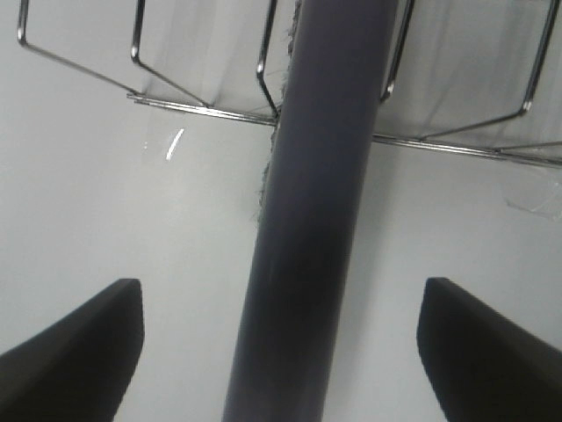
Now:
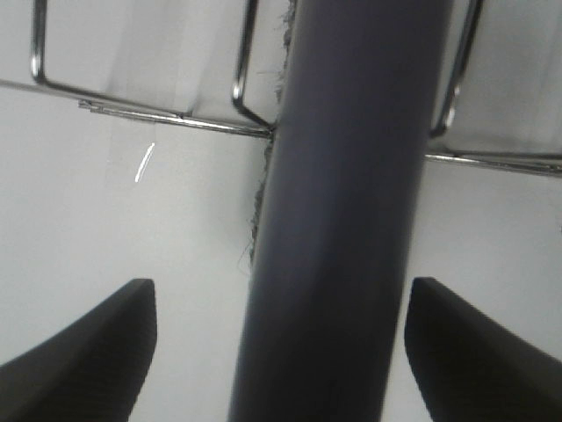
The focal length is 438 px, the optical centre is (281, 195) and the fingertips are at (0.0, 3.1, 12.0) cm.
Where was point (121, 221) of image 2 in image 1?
[154, 193]
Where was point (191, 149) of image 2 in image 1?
[212, 135]
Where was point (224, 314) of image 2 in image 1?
[235, 270]
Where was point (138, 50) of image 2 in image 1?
[175, 52]
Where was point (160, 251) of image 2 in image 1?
[184, 218]
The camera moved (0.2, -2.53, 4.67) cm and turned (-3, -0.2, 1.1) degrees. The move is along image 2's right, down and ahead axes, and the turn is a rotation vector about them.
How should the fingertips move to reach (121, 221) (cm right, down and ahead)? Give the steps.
In image 1: (154, 193)
Lens distortion: small
Without the rotation = (154, 193) rotated by (3, 0.2, -1.1) degrees = (155, 172)
Disparity in y = 172 - 221 = -49 px
Pixels from centre = 172 - 195 = -23 px
Depth = (focal length × move down - pixels from centre × move ahead) / disparity = (438 × (-2.53) - (-23) × 4.67) / (-49) = (-1108.14 - (-107.41)) / (-49) = -1000.73 / (-49) = 20.4 cm
Right of the camera = (x - centre x) × depth / focal length = (121 - 281) × 20.4 / 438 = -7.5 cm
Down from the camera = (y - centre y) × depth / focal length = (221 - 195) × 20.4 / 438 = 1.2 cm
Offset = (right, down, depth) - fingertips = (-7.5, 1.2, 20.4) - (0.0, 3.1, 12.0) = (-7.5, -1.9, 8.4) cm
Is that point where the fingertips would close? no
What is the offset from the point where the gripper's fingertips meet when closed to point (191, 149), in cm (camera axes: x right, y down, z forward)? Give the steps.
In image 1: (212, 135)
Lens distortion: small
Without the rotation = (212, 135) rotated by (3, 0.2, -1.1) degrees = (212, 113)
Disparity in y = 113 - 149 = -36 px
Pixels from centre = 113 - 195 = -82 px
Depth = (focal length × move down - pixels from centre × move ahead) / disparity = (438 × (-2.53) - (-82) × 4.67) / (-36) = (-1108.14 - (-382.94)) / (-36) = -725.2 / (-36) = 20.1 cm
Right of the camera = (x - centre x) × depth / focal length = (191 - 281) × 20.1 / 438 = -4.1 cm
Down from the camera = (y - centre y) × depth / focal length = (149 - 195) × 20.1 / 438 = -2.1 cm
Offset = (right, down, depth) - fingertips = (-4.1, -2.1, 20.1) - (0.0, 3.1, 12.0) = (-4.1, -5.2, 8.1) cm
Is that point where the fingertips would close? no
